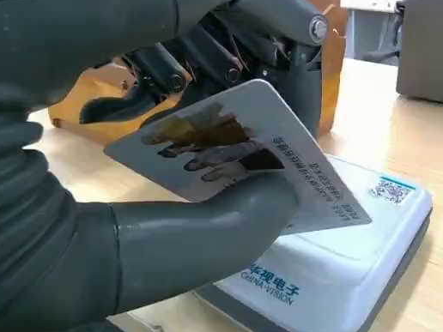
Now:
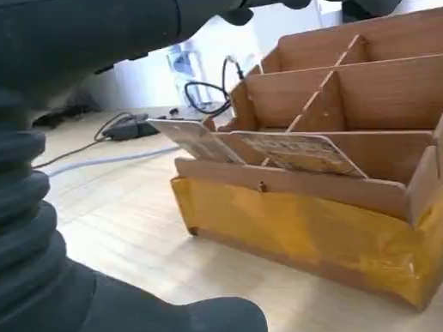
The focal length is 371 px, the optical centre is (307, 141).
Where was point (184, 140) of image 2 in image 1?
hidden
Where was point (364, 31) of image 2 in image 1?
out of view
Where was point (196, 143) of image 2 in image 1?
hidden
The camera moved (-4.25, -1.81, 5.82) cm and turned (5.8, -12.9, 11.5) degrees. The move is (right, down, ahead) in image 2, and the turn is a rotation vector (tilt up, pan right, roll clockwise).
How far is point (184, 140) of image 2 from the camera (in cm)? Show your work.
Same point in image 1: hidden, so can't triangulate
Estimated depth: about 24.3 cm
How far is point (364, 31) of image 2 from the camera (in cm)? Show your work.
Same point in image 1: out of view, so can't triangulate
Estimated depth: about 29.9 cm
